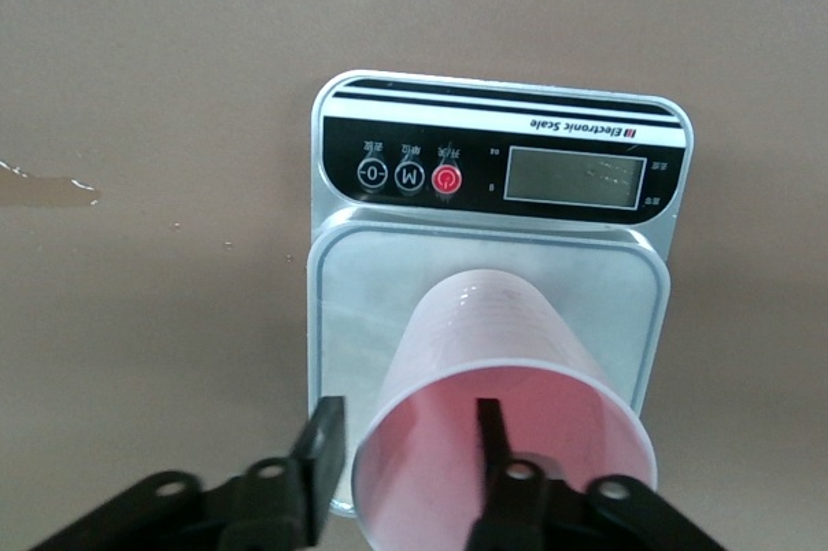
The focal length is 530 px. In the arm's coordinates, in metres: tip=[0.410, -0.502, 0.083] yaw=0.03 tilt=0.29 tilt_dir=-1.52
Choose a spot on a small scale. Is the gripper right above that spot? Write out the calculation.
Small scale: pixel (494, 176)
Spot straight below the gripper: (416, 329)
Offset right in the image ≈ 0.032 m
Offset up in the image ≈ 0.059 m
Image right, in the arm's axes = (cos(yaw), sin(yaw)) = (cos(0.03), sin(0.03)) = (1.000, 0.030)
Image up, in the arm's axes = (-sin(yaw), cos(yaw)) = (-0.030, 1.000)
Move = offset right × image right + offset up × image up = 0.032 × (1.000, 0.030) + 0.059 × (-0.030, 1.000) = (0.030, 0.060) m
New position = tip + move = (0.410, -0.502) + (0.030, 0.060) = (0.440, -0.442) m
Distance to move = √(0.030² + 0.060²) = 0.067 m
Lined up (within 0.02 m)? 0.067 ≥ 0.02, so no
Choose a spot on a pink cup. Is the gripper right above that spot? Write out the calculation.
Pink cup: pixel (499, 332)
Spot straight below the gripper: (416, 329)
Offset right in the image ≈ 0.027 m
Offset up in the image ≈ 0.035 m
Image right, in the arm's axes = (cos(yaw), sin(yaw)) = (cos(0.03), sin(0.03)) = (1.000, 0.030)
Image up, in the arm's axes = (-sin(yaw), cos(yaw)) = (-0.030, 1.000)
Move = offset right × image right + offset up × image up = 0.027 × (1.000, 0.030) + 0.035 × (-0.030, 1.000) = (0.026, 0.036) m
New position = tip + move = (0.410, -0.502) + (0.026, 0.036) = (0.436, -0.466) m
Distance to move = √(0.026² + 0.036²) = 0.044 m
Lined up (within 0.02 m)? 0.044 ≥ 0.02, so no
